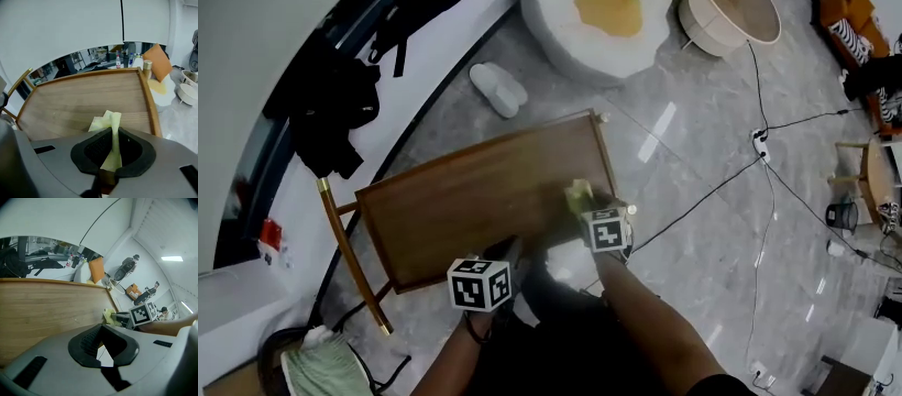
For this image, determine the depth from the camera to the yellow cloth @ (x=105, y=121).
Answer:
13.3 cm
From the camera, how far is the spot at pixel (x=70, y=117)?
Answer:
16.4 cm
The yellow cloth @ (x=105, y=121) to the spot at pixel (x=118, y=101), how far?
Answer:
5.0 cm
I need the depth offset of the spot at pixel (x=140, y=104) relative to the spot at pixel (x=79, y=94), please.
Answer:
-8.5 cm
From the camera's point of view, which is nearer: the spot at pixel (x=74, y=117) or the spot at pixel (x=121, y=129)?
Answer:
The spot at pixel (x=121, y=129)
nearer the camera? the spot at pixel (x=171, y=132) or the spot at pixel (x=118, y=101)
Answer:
The spot at pixel (x=118, y=101)
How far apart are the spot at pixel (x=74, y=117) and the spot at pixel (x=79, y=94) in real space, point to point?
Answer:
7.1 cm
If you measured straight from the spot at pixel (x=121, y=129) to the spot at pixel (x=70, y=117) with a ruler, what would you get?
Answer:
12.6 cm
